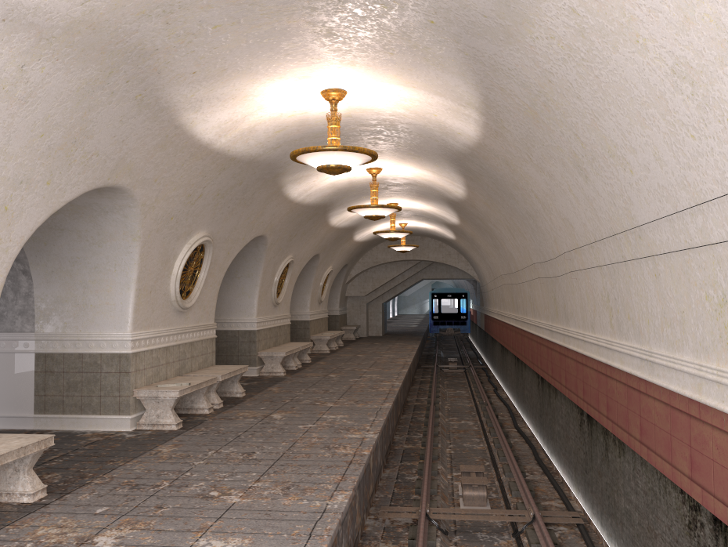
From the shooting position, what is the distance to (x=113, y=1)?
16.0 ft

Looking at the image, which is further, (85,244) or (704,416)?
(85,244)

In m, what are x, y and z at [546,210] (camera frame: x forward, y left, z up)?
(8.26, -2.17, 0.75)

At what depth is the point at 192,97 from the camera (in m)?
6.93

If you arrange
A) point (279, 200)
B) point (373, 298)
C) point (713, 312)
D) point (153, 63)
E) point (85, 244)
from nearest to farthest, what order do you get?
point (713, 312)
point (153, 63)
point (85, 244)
point (279, 200)
point (373, 298)

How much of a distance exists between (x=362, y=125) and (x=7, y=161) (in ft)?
16.4

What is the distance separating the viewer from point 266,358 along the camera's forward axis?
14.8m

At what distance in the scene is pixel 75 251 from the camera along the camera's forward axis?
28.4 ft

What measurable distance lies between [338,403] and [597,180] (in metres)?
6.36

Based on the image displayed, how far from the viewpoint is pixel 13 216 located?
598cm

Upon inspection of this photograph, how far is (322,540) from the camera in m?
4.78

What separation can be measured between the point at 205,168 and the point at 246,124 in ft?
2.94

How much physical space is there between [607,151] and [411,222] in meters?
17.0

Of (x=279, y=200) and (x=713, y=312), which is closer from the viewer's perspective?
(x=713, y=312)

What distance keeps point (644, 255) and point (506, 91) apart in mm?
1820

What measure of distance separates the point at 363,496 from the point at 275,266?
921 centimetres

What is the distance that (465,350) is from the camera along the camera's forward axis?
3145cm

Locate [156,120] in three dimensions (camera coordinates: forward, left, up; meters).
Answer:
(6.93, 2.07, 1.53)

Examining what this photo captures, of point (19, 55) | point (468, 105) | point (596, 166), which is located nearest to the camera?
point (19, 55)

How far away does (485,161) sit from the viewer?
9.06m

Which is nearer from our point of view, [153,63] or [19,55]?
[19,55]

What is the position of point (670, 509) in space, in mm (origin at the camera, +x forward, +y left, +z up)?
(5494, -2413, -1857)

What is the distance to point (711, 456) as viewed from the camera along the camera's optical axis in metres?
4.38
